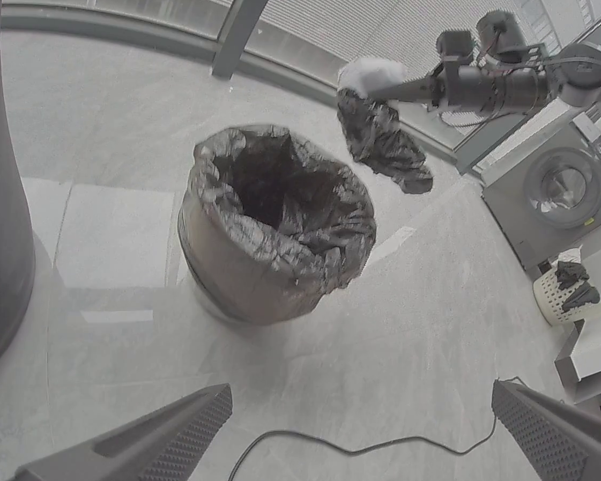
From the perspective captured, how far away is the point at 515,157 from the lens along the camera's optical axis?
135.7cm

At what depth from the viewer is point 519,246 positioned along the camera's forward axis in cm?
124.2

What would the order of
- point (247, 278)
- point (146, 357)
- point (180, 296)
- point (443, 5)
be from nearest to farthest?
point (247, 278) < point (146, 357) < point (180, 296) < point (443, 5)

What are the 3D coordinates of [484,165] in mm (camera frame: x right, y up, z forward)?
(1192, 515, 1540)

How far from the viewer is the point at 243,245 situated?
25.9 cm

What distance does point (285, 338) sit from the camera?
1.584ft

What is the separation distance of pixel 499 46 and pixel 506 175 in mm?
1456

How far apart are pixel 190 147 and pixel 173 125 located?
8.1 cm

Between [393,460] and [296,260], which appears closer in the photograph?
[296,260]

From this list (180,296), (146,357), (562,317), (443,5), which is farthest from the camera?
(562,317)

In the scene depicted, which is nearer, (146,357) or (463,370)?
(146,357)

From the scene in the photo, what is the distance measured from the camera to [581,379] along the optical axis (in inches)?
32.02

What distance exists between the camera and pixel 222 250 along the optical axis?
26.6 cm

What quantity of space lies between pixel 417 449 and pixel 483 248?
0.96 meters

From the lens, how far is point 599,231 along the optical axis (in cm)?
91.5

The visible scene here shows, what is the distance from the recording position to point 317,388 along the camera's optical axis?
453 millimetres

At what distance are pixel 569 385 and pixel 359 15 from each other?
1829 millimetres

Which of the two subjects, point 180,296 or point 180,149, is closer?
point 180,296

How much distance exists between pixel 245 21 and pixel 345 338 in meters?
0.87

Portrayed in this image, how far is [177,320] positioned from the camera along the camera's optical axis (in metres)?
0.42

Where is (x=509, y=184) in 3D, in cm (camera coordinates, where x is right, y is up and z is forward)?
(118.4, 34.1, 129.2)

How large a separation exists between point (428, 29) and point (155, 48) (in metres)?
0.96

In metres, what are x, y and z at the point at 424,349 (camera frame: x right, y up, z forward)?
(0.297, -0.272, 0.606)
